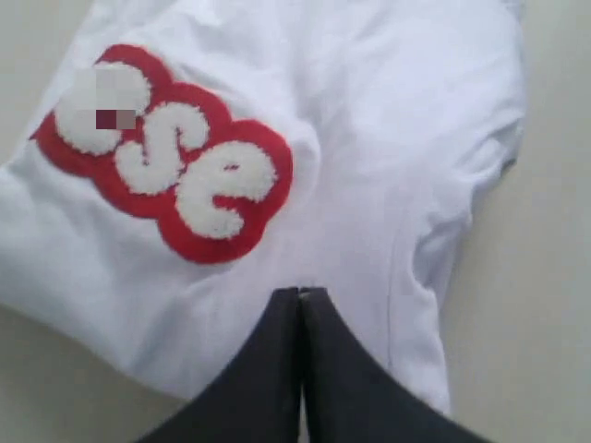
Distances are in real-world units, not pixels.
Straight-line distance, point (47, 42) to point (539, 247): 314 millimeters.
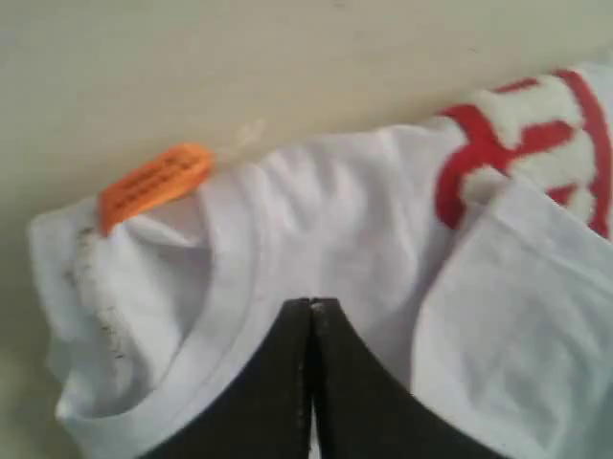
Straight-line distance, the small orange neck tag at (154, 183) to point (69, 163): 60 millimeters.
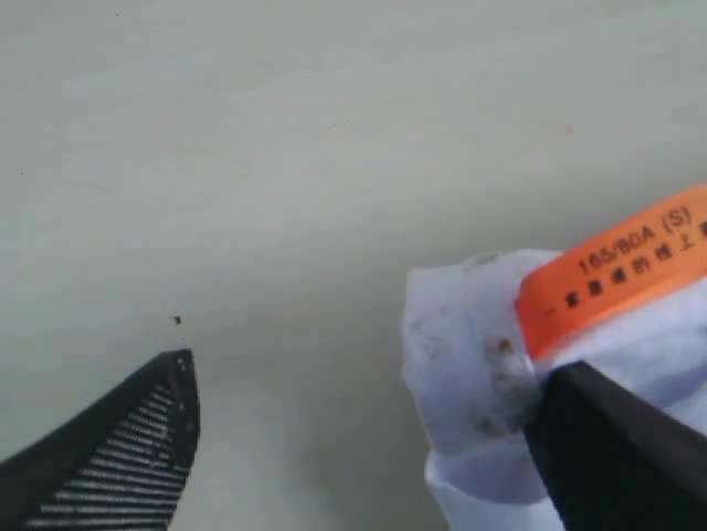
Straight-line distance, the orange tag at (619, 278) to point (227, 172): 184 millimeters.
